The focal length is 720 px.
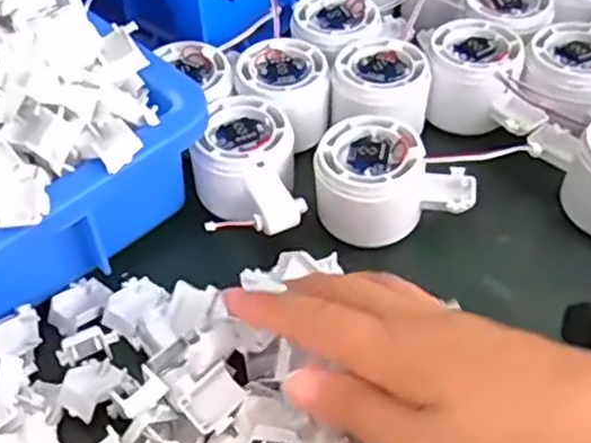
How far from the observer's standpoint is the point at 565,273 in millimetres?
400

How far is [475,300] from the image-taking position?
393mm

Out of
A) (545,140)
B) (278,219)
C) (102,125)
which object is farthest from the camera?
(545,140)

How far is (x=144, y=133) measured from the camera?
34.6 cm

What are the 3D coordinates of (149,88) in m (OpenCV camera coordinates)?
(-0.078, -0.071, 0.377)

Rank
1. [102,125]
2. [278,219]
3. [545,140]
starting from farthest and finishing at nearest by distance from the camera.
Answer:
[545,140]
[278,219]
[102,125]

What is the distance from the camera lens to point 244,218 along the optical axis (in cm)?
40.1

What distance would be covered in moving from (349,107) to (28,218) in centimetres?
20.3

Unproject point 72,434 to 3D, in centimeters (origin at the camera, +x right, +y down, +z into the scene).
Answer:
(-10.5, 10.0, 32.9)

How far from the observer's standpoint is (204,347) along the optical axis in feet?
1.062

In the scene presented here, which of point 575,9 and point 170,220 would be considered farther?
point 575,9

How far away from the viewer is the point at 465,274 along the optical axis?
0.400 m

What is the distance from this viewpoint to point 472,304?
1.288 feet

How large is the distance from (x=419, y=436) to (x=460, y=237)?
0.172 metres

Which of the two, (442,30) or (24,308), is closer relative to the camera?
(24,308)

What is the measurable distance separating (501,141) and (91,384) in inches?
11.03

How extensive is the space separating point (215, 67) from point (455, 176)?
15.7 centimetres

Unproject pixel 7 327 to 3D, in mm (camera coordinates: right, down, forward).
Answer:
(-146, 54, 354)

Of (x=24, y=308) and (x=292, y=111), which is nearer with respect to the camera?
(x=24, y=308)

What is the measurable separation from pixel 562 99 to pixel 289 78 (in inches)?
6.31

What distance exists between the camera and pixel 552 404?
255 mm

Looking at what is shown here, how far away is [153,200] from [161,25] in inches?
6.49

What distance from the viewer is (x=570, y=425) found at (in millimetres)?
251
